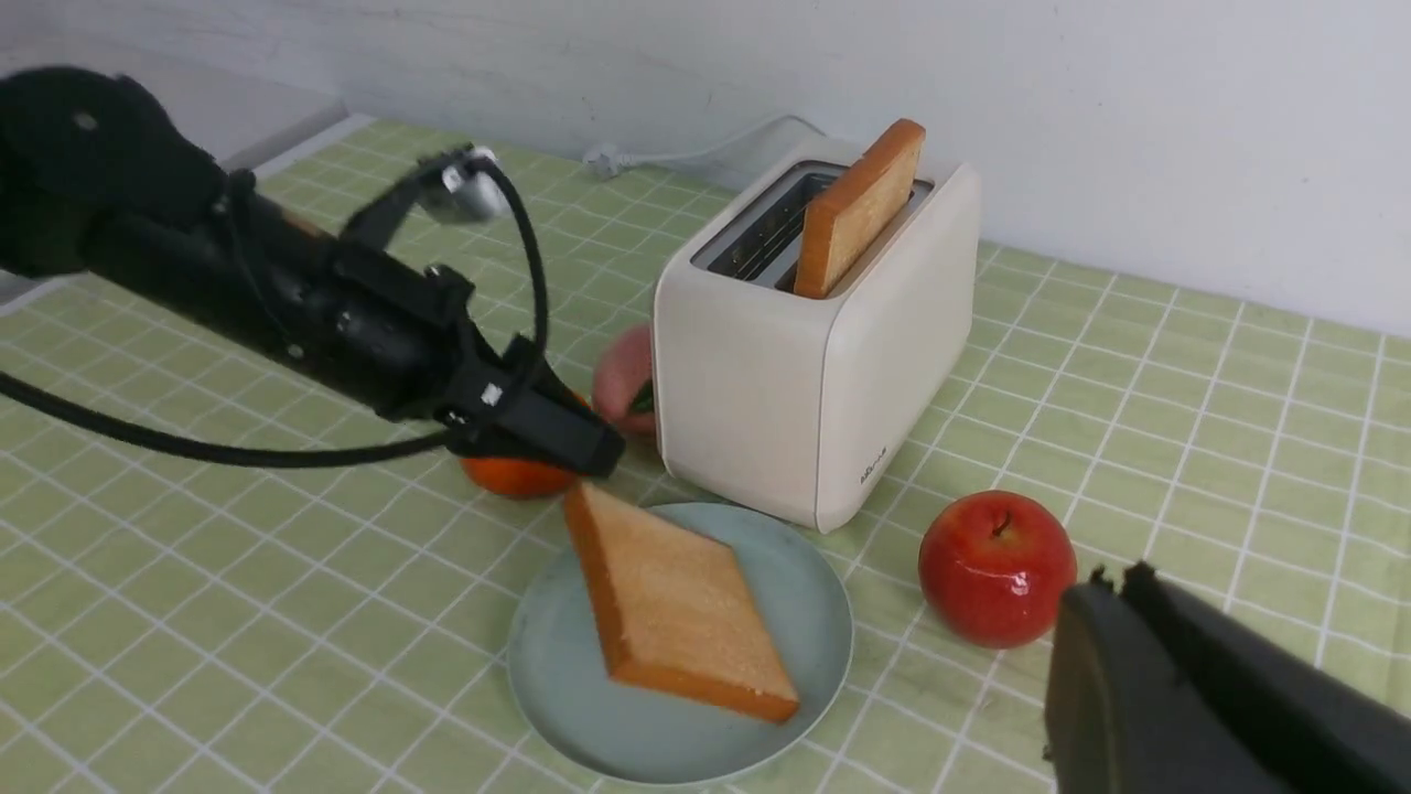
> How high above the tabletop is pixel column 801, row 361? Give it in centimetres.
15.0 cm
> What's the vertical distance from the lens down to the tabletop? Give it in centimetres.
45.1 cm
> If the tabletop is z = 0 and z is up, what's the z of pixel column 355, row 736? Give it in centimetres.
0.0 cm
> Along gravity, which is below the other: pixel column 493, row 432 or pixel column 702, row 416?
Pixel column 702, row 416
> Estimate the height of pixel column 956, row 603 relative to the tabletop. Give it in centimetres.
4.3 cm
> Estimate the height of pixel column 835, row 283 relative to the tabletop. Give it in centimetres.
16.8 cm
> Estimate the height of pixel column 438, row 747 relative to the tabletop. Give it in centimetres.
0.0 cm
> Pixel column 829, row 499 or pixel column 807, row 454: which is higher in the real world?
Pixel column 807, row 454
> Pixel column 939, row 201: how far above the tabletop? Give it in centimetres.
17.0 cm
